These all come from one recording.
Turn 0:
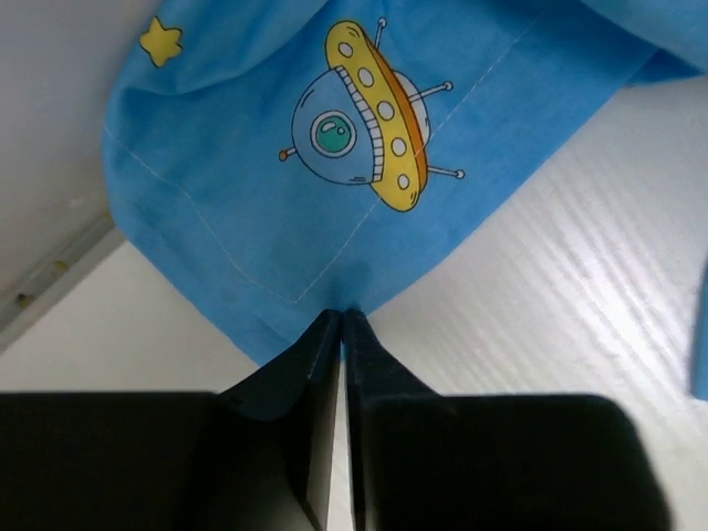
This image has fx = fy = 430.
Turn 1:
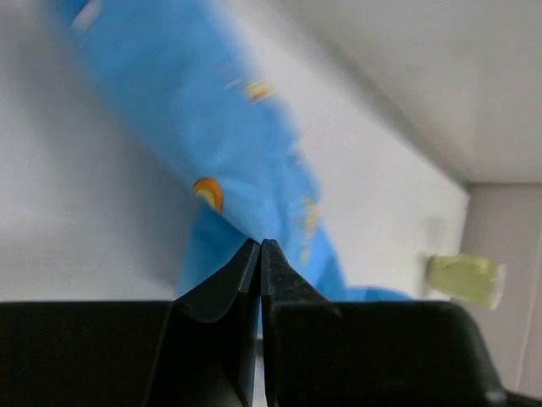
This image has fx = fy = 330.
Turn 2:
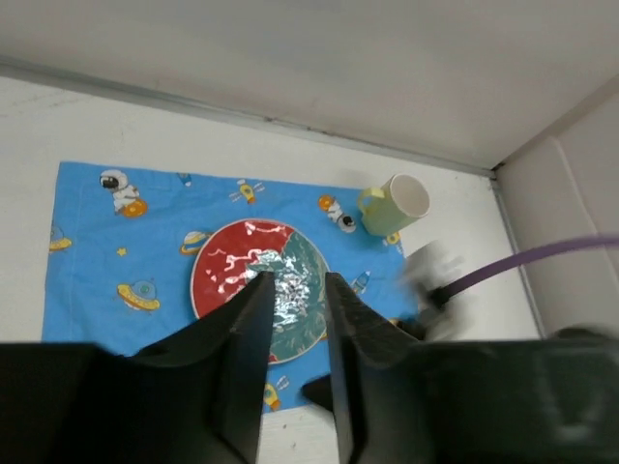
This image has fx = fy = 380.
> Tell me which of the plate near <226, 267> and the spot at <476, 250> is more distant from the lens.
spot at <476, 250>
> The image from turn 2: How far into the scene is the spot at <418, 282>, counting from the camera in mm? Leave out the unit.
262
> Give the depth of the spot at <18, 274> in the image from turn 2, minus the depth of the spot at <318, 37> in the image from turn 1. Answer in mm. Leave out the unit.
105
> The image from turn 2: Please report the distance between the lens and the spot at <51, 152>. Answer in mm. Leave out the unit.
518
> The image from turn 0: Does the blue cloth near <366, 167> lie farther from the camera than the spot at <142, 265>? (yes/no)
No.
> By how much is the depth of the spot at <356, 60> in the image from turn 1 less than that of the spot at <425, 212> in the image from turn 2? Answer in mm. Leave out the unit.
232
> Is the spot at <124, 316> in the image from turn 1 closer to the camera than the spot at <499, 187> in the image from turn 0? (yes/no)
Yes.
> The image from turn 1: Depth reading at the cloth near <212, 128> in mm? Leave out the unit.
210
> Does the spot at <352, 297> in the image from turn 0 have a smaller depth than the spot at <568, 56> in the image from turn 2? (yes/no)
Yes.
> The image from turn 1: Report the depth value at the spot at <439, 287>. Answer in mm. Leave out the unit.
631
